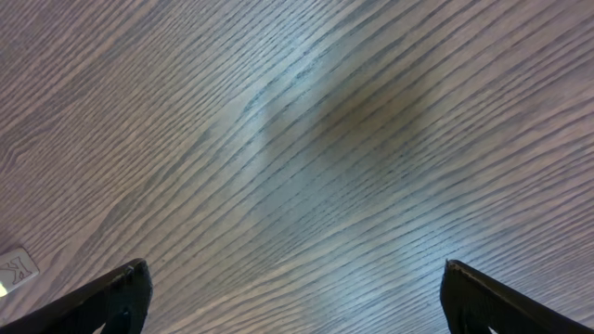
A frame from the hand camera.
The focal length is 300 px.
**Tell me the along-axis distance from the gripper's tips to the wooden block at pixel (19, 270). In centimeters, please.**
About 13.3cm, forward only.

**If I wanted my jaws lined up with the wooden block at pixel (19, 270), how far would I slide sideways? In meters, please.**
I'd say 0.250m to the left.

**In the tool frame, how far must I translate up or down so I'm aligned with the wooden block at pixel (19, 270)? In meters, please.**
It's 0.128m down.

